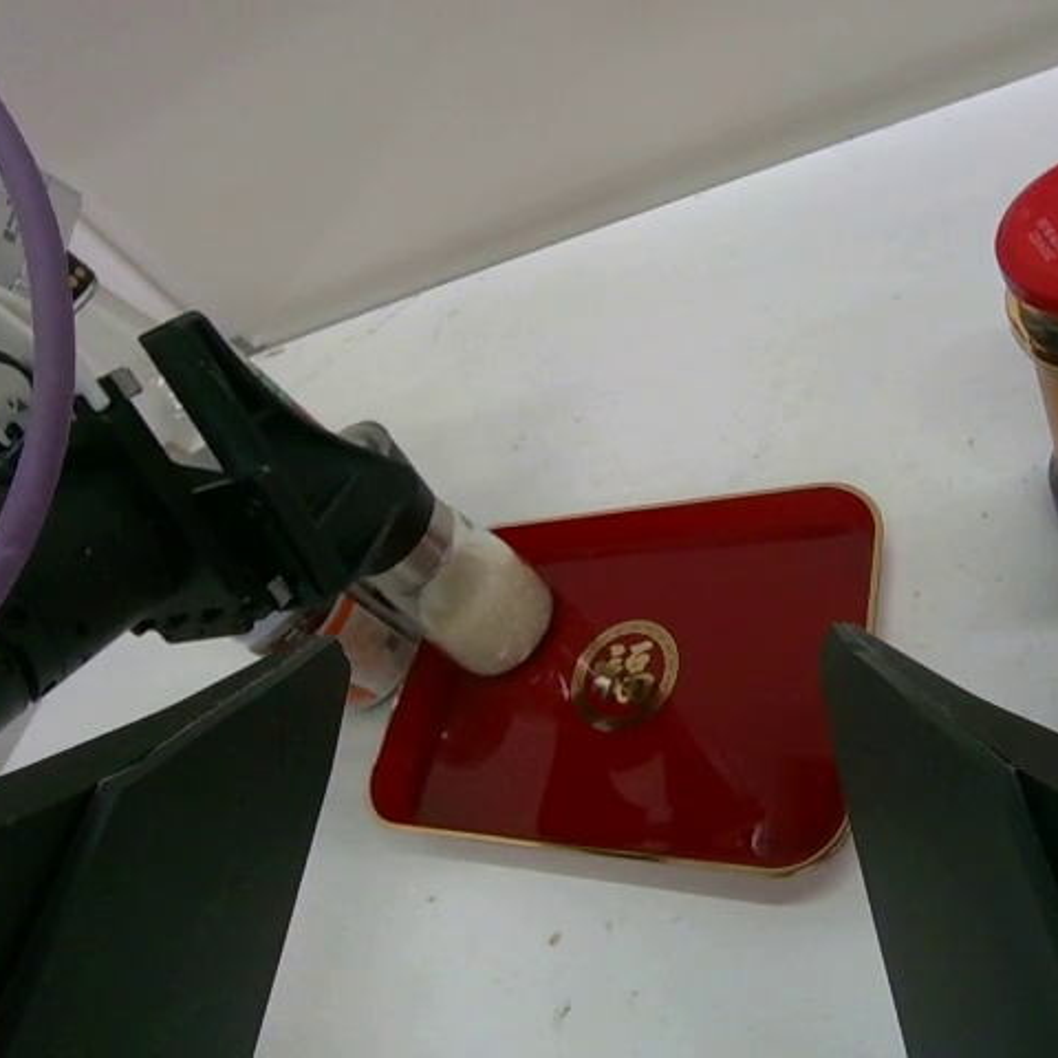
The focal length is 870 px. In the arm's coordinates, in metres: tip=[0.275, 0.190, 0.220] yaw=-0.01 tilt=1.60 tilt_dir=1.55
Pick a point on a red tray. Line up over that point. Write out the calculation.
Red tray: at (662, 726)
Going straight down, the gripper lands at: (910, 955)
Offset right in the image ≈ -0.082 m
Offset up in the image ≈ 0.105 m
Image right, in the arm's axes = (cos(yaw), sin(yaw)) = (cos(-0.01), sin(-0.01)) = (1.000, -0.010)
Image up, in the arm's axes = (-sin(yaw), cos(yaw)) = (0.010, 1.000)
Move = offset right * image right + offset up * image up = -0.082 * (1.000, -0.010) + 0.105 * (0.010, 1.000) = (-0.081, 0.106) m
Goal = tip + move = (0.275, 0.190) + (-0.081, 0.106) = (0.194, 0.296) m
Distance to move = sqrt((-0.081)^2 + 0.106^2) = 0.133 m
Lined up before moving (within 0.02 m)? 0.133 >= 0.02, so no
